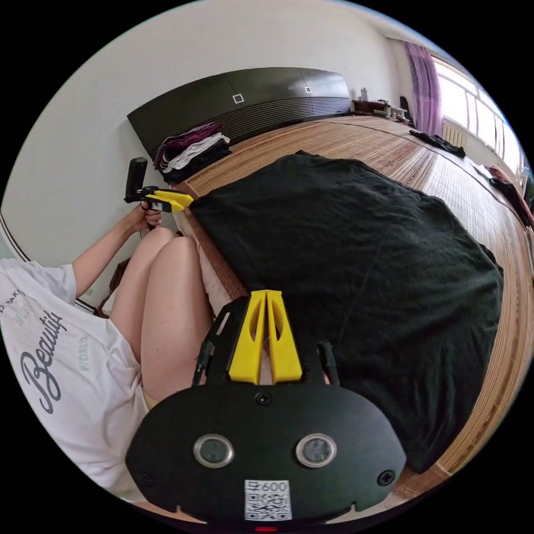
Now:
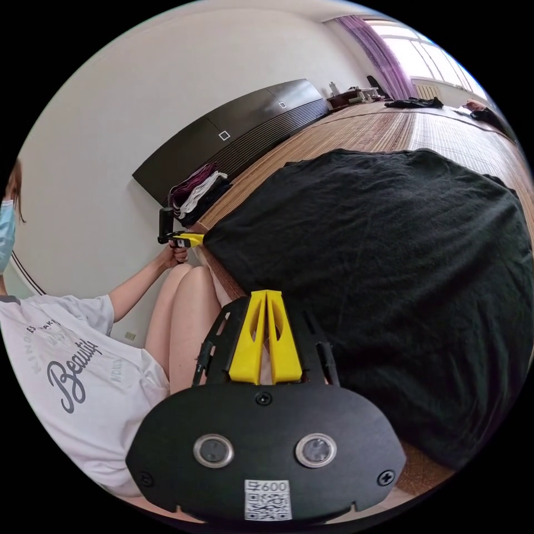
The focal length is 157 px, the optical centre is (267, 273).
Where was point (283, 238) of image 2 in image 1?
[292, 237]
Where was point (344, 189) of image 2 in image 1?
[360, 208]
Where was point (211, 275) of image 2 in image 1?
[198, 250]
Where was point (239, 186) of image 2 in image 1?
[240, 157]
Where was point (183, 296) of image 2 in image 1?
[164, 270]
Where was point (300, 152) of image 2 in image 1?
[314, 144]
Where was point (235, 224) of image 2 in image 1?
[234, 200]
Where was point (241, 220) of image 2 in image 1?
[243, 199]
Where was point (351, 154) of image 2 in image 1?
[370, 171]
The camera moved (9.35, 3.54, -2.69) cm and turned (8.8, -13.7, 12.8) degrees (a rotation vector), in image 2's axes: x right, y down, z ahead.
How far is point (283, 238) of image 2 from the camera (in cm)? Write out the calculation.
Match in image 1: (292, 237)
Lens distortion: small
With the camera's turn undone = (292, 237) rotated by (-8.8, 13.7, -12.8) degrees = (325, 251)
Disparity in x = 325 - 283 = 42 px
Pixels from centre = 325 - 267 = 58 px
Depth = (focal length * move right - pixels from centre * move ahead) / disparity = (157 * 9.35 - 58 * (-2.69)) / 42 = (1467.95 - (-156.02)) / 42 = 1623.97 / 42 = 38.7 cm
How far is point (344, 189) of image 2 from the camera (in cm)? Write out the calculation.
Match in image 1: (360, 208)
Lens distortion: too large to triangulate
Depth: about 35.4 cm
